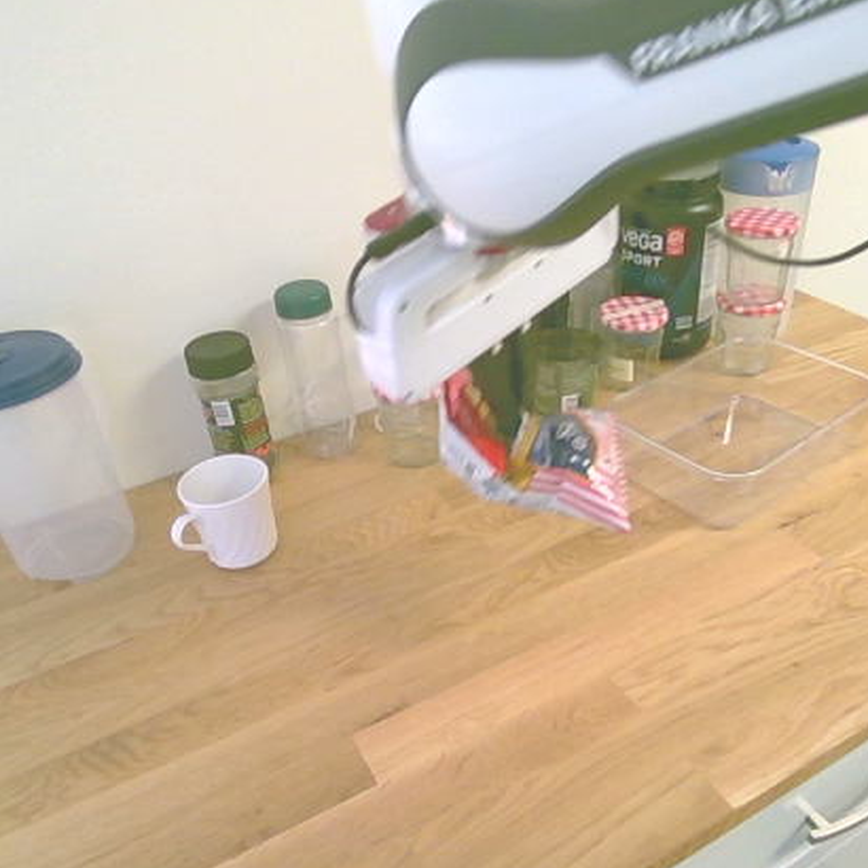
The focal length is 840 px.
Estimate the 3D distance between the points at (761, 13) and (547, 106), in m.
0.074
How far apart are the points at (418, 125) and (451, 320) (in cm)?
17.4
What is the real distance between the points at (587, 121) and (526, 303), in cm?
23.9
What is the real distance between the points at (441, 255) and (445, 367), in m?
0.068
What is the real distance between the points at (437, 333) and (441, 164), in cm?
16.8
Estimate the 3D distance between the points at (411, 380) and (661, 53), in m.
0.252
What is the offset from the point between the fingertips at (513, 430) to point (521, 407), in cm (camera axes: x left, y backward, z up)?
-0.5, 2.6, 1.4
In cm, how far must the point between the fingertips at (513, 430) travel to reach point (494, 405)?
3.3
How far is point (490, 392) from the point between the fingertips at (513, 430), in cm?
4.6
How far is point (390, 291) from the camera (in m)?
0.453
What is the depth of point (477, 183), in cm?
31.8
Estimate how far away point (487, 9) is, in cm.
29.1
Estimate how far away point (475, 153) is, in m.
0.310
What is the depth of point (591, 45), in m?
0.276
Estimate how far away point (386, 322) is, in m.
0.459
